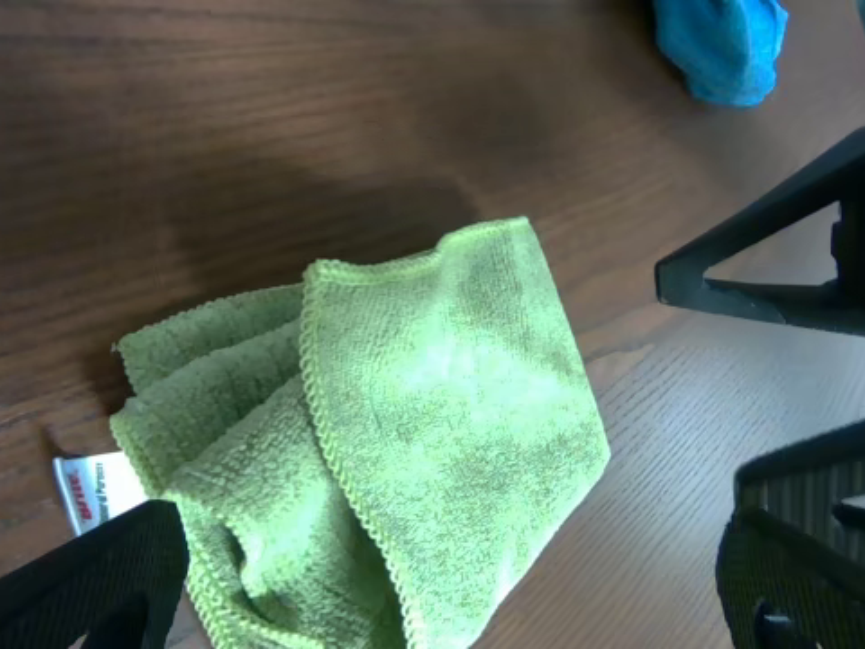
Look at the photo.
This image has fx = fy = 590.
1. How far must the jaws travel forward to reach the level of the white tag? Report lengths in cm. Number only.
5.4
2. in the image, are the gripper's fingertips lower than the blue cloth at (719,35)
yes
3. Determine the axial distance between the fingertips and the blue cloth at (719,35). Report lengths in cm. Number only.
35.0
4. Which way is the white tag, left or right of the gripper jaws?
left
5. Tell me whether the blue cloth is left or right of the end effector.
right
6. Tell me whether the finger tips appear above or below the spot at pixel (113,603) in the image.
above
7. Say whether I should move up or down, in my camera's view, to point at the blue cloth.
up
